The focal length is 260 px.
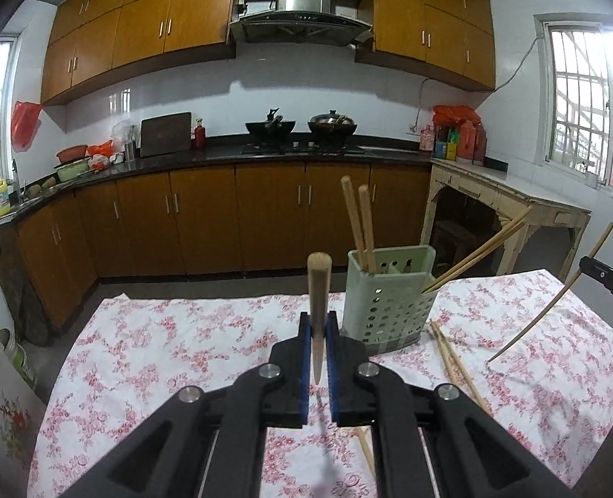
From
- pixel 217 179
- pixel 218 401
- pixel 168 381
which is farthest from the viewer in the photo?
pixel 217 179

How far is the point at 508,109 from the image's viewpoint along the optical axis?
1344 mm

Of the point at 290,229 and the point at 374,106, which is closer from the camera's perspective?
the point at 290,229

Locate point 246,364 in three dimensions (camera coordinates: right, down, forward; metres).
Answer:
(-0.086, 0.161, 0.333)

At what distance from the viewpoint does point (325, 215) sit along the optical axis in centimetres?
151.3

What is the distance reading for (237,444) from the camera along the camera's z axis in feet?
0.156

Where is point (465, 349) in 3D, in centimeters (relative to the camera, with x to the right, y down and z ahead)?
(26.3, 16.6, 34.9)

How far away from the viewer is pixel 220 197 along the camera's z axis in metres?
1.364

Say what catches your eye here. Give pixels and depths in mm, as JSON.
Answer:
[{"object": "green perforated utensil holder", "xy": [386, 301], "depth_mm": 308}, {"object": "floral tabletop", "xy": [158, 344], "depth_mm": 345}]

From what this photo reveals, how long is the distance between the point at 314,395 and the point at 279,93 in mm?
1889

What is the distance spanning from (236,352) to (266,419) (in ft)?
1.044

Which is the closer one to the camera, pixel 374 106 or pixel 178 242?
pixel 178 242

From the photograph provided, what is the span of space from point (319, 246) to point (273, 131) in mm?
752

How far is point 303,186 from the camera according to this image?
141.6 cm

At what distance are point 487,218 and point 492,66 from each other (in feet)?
4.355

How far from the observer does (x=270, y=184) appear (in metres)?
1.381

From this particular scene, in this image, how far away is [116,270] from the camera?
4.756 feet

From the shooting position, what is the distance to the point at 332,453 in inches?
8.60
